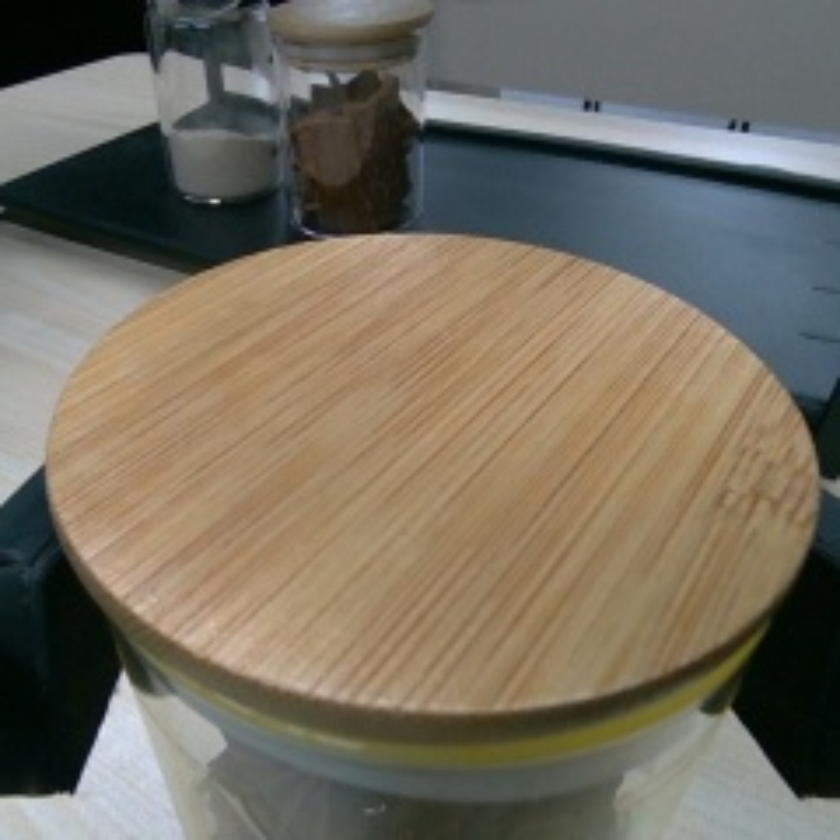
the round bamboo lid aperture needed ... 5.6 centimeters
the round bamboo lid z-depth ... 5.6 centimeters
